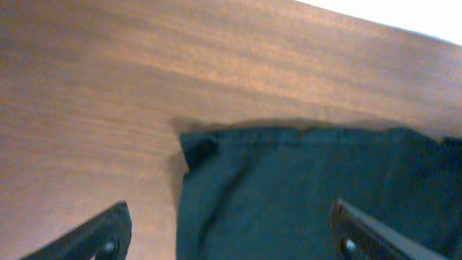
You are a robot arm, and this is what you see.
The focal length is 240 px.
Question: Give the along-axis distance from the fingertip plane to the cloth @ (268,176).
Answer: 15.9 centimetres

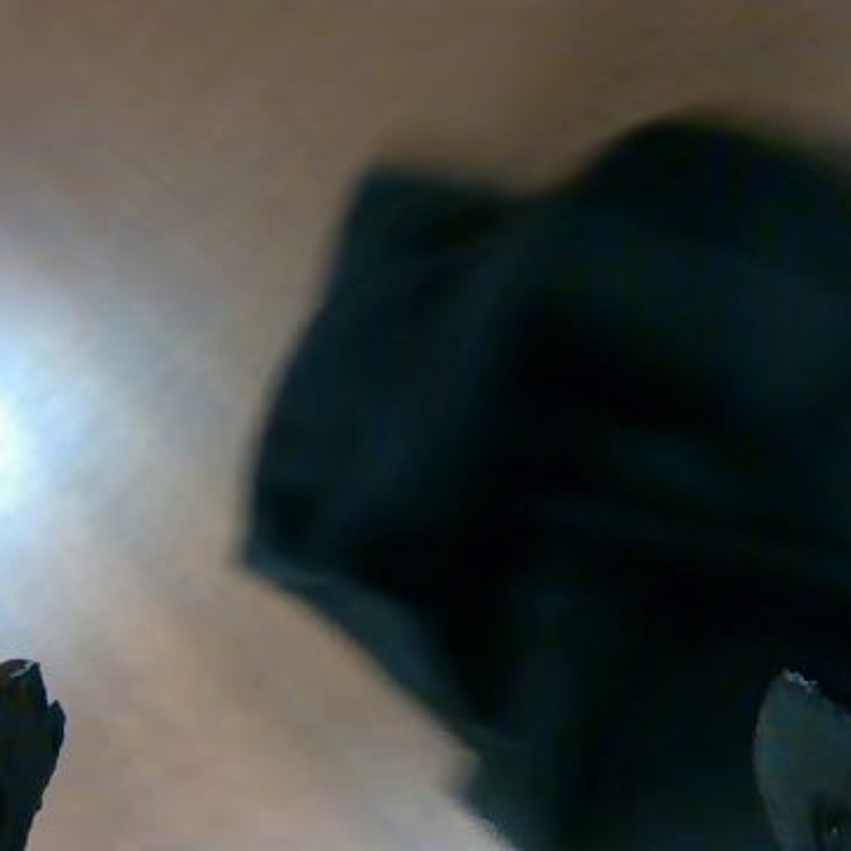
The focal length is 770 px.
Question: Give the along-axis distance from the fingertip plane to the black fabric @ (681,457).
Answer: 14.2 centimetres

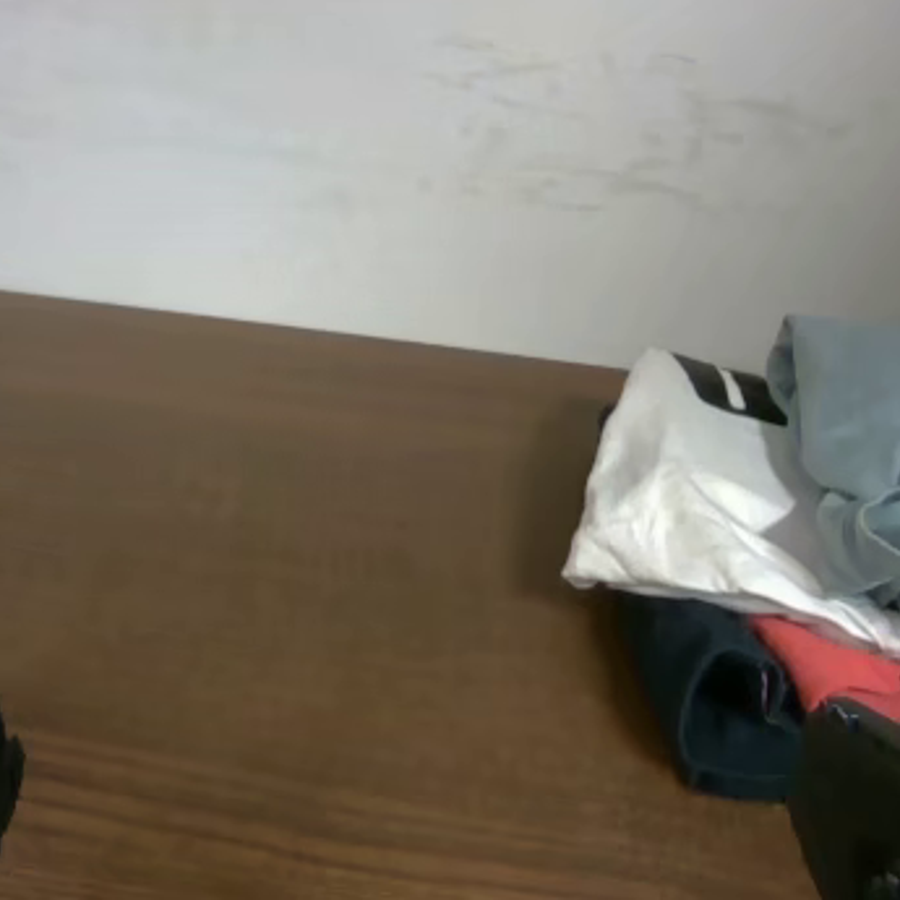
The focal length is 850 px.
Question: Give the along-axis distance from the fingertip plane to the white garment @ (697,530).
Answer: 21.2 centimetres

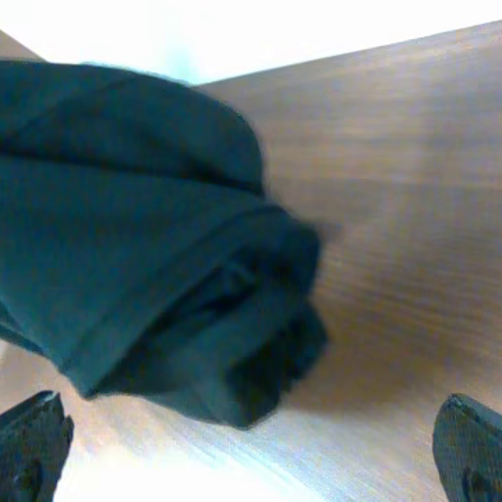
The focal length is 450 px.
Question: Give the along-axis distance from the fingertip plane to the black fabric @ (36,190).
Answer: 10.2 centimetres

